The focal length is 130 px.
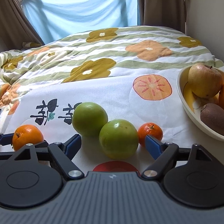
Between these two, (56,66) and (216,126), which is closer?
(216,126)

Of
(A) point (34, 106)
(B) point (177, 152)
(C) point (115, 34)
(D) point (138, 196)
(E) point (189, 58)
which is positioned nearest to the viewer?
(D) point (138, 196)

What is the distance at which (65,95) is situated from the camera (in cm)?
27.3

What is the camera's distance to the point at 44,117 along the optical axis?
242mm

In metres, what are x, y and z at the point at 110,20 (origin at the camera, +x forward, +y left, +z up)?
(1.179, 0.022, 1.030)

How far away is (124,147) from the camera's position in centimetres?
15.2

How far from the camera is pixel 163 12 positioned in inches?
37.96

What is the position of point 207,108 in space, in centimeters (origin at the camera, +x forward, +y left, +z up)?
(16.1, -15.0, 0.4)

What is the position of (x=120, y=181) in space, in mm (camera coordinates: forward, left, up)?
(54, -4, -33)

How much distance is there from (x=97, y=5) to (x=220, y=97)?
1458 mm

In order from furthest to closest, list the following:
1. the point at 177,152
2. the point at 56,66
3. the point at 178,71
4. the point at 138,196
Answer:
the point at 56,66 → the point at 178,71 → the point at 177,152 → the point at 138,196

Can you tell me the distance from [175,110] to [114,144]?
0.132 meters

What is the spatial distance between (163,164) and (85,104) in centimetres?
14.1

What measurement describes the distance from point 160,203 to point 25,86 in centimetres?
87.8

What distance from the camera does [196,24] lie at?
0.820 metres

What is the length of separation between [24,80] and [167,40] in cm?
106.9

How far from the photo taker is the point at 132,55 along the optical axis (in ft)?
2.201

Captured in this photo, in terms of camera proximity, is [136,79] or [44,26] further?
[44,26]

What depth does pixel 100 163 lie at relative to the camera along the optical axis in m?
0.175

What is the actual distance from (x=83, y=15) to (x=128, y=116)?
1.433 meters

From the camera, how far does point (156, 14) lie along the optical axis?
98.5 cm

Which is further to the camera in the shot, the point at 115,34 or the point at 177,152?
the point at 115,34

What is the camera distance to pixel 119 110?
9.01 inches
